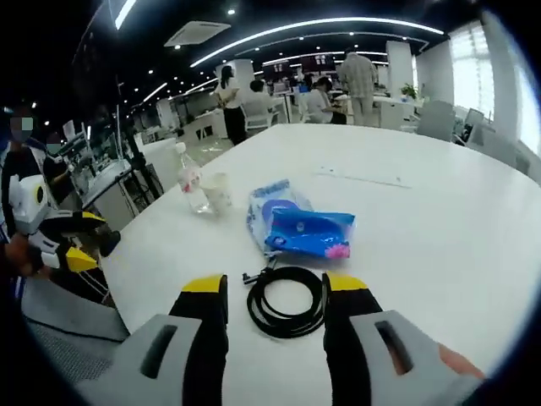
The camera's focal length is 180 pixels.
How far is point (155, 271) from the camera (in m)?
0.282
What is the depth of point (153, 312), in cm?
20.6
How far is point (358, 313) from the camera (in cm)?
6.2
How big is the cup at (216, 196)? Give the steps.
True span ≈ 9.1 cm
Opposite edges: (212, 174), (219, 214)
Span in pixels = sqrt((219 - 212)^2 + (214 - 174)^2) = 41 px
